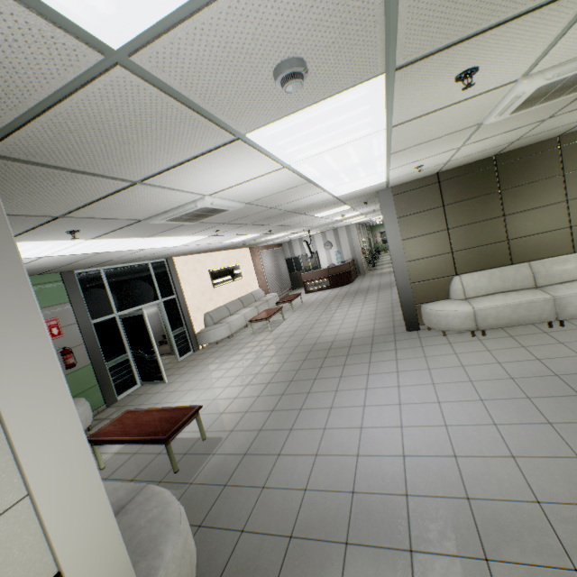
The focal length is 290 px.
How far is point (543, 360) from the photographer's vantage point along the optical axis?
425 centimetres

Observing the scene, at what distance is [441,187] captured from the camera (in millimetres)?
6000

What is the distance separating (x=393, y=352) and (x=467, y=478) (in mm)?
3216

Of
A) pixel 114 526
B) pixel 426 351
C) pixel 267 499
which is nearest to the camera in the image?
pixel 114 526

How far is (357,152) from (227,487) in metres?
4.04

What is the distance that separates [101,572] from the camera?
1570 millimetres

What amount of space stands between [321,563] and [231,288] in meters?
11.1

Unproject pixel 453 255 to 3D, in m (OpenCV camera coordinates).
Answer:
(3.52, -0.70, 6.16)

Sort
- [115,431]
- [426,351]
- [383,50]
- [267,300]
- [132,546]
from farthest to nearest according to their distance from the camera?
1. [267,300]
2. [426,351]
3. [115,431]
4. [132,546]
5. [383,50]

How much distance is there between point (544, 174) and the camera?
5430 mm

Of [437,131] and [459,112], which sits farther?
[437,131]

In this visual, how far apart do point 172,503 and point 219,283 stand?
9.85 m

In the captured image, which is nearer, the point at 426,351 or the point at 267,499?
the point at 267,499

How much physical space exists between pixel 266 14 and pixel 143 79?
0.58 metres

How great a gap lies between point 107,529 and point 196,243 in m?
6.66

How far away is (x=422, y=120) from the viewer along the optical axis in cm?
261

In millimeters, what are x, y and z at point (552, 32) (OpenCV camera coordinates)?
(1542, -1499, 1687)

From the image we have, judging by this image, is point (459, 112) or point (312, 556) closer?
point (312, 556)

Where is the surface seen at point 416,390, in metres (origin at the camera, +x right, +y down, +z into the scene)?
(1.90, 1.52, 4.29)

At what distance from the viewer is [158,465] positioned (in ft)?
13.4

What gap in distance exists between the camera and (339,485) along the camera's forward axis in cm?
297

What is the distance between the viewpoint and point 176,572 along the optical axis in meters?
2.02

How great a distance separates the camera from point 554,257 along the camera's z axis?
5.62 metres
